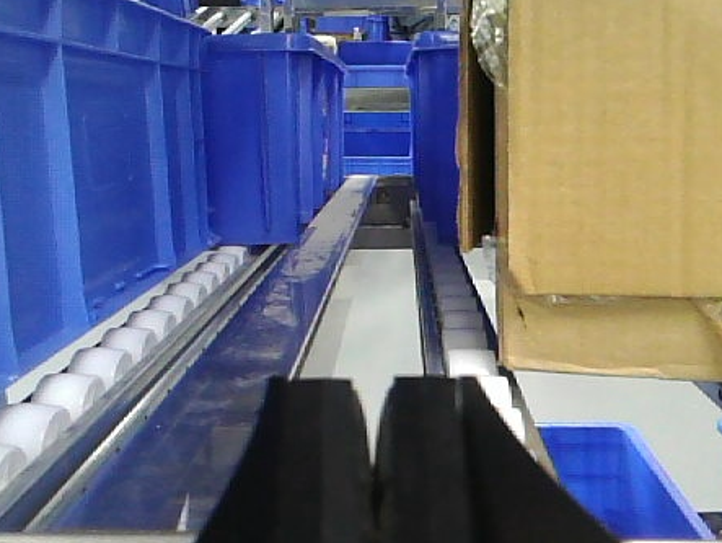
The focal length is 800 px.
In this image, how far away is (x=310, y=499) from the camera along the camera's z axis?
0.085m

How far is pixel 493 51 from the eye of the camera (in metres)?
0.320

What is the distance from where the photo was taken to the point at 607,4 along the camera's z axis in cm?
30.7

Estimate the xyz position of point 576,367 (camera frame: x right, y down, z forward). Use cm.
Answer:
(9.2, 4.1, 35.1)

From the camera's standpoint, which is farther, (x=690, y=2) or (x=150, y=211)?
(x=150, y=211)

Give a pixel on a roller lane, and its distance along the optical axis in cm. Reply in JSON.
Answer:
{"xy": [96, 392], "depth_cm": 34.5}

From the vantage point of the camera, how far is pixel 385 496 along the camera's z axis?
0.284 feet

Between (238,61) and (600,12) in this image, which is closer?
(600,12)

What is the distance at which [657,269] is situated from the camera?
1.058 feet

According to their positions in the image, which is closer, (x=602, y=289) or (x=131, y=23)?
(x=602, y=289)

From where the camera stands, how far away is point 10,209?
0.311 metres

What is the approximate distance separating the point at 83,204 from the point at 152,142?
11.6 cm

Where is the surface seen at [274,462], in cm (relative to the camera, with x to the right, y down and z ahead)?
(-1.0, 2.1, 9.1)

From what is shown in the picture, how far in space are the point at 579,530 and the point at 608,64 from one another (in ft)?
0.872

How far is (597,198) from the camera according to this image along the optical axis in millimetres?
320

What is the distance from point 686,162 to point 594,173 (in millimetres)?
35

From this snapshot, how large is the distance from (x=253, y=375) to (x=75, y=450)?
72 mm

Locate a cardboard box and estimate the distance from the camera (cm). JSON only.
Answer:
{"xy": [682, 114], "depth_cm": 31.0}

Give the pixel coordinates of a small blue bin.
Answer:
[608,463]

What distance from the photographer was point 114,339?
15.68 inches
